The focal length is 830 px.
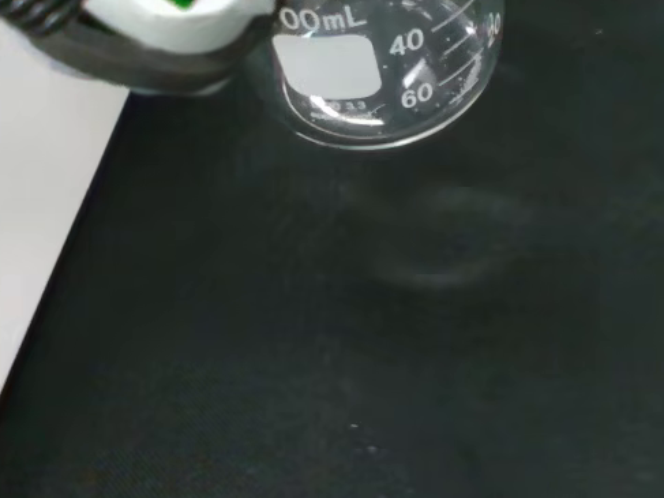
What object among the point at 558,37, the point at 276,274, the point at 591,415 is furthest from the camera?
the point at 558,37

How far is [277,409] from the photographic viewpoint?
0.162 m

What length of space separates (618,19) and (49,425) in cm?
15.7

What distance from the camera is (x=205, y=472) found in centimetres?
15.7

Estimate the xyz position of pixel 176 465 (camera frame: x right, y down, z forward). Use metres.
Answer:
(-0.029, 0.041, 0.159)

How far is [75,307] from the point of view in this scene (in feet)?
0.595

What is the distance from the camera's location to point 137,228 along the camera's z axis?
0.190 m

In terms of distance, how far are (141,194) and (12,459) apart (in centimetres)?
6.4

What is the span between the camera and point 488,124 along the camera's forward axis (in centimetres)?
18.9

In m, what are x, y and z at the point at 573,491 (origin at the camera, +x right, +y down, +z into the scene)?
(0.042, 0.042, 0.145)

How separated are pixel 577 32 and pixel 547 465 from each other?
0.107 metres

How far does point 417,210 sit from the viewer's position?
18.0 centimetres

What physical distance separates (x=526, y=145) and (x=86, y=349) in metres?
0.105

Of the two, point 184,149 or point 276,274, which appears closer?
point 276,274

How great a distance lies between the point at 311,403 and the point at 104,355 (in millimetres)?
46

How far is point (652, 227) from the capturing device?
0.169 metres

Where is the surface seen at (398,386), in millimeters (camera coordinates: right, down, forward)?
(13, 27, 160)

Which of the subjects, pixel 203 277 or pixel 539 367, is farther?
pixel 203 277

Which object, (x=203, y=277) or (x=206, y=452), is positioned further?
(x=203, y=277)

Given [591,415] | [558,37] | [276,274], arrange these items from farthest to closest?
[558,37] > [276,274] > [591,415]

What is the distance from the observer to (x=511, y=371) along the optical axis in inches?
6.22

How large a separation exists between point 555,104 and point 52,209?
0.113 m

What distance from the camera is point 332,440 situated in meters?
0.157
